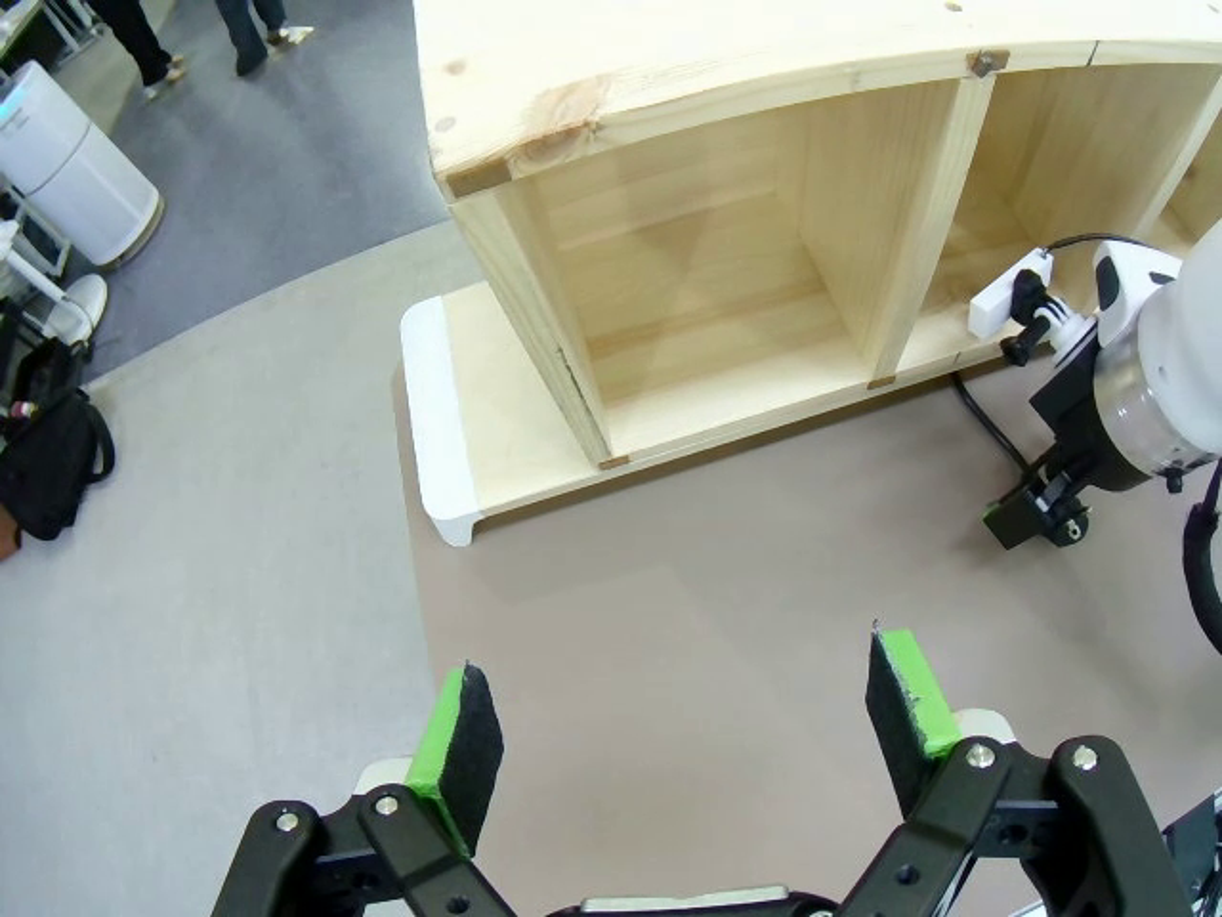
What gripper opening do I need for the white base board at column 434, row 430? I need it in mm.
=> 38 mm
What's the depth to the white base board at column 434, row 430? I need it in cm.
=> 50.4 cm
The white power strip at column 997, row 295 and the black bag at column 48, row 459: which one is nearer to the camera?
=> the white power strip
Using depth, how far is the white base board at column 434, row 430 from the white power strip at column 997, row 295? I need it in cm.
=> 39.3 cm
